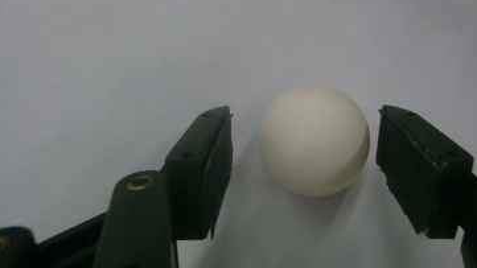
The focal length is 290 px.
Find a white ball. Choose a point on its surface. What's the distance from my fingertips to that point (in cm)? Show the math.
Where the fingertips would meet: at (302, 128), depth ≈ 11.4 cm
White ball: at (315, 140), depth ≈ 9.1 cm
Ahead = object depth - fingertip depth = 9.1 - 11.4 = -2.3 cm
Right of the fingertips ≈ 0.2 cm
Down from the fingertips ≈ 0.2 cm
Straight-line distance = √(ahead² + right² + down²) = √((-2.3)² + 0.2² + 0.2²) = 2.3 cm
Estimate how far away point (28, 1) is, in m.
0.168
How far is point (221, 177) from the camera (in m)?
0.084
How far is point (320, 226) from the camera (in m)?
0.110
